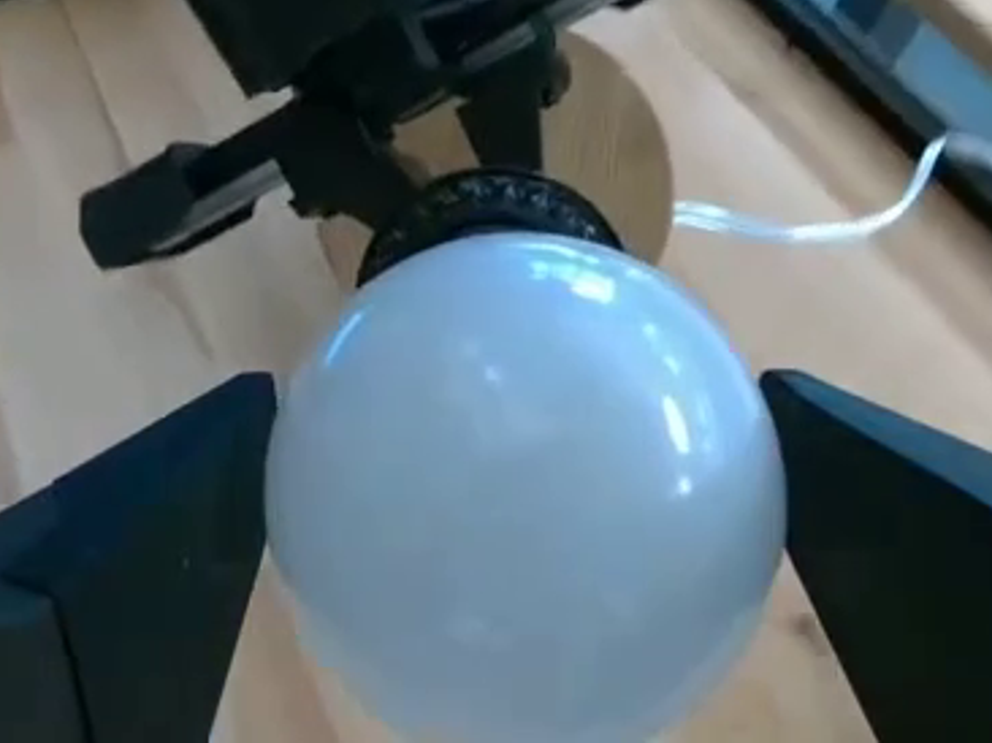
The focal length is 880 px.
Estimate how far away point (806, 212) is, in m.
0.439
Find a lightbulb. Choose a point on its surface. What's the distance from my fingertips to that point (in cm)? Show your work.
Where the fingertips would meet: at (527, 410), depth ≈ 10.9 cm
Lightbulb: at (505, 456), depth ≈ 8.8 cm
Ahead = object depth − fingertip depth = 8.8 − 10.9 = -2.1 cm
Right of the fingertips ≈ -0.4 cm
Down from the fingertips ≈ 0.1 cm
Total distance = √(ahead² + right² + down²) = √((-2.1)² + (-0.4)² + 0.1²) = 2.1 cm
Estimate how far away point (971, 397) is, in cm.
38.6
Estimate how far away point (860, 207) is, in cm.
44.2
